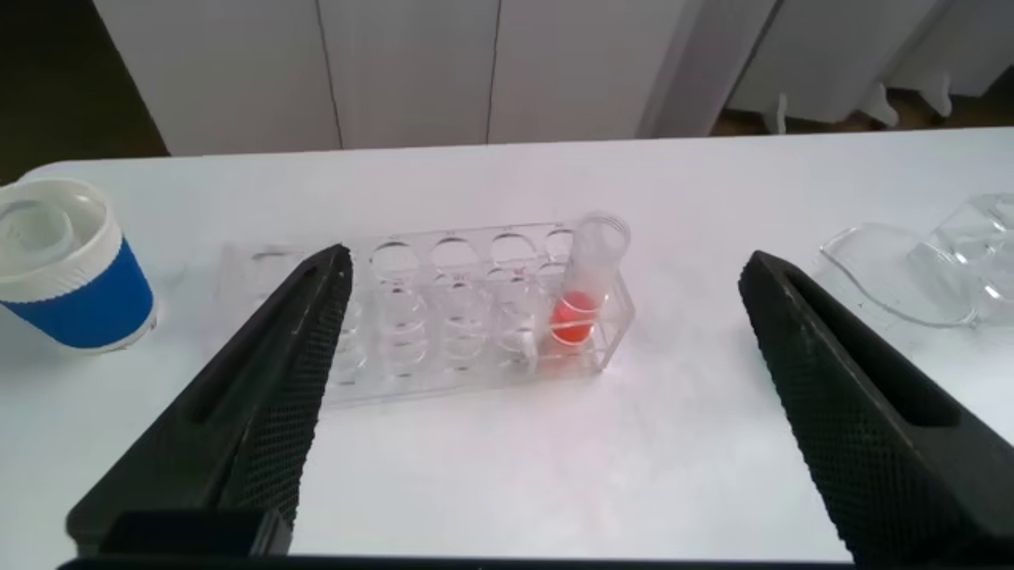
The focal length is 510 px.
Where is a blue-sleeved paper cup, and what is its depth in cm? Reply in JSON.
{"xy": [75, 287], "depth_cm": 27.8}
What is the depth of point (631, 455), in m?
0.33
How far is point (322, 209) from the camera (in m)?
0.43
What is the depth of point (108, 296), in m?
0.30
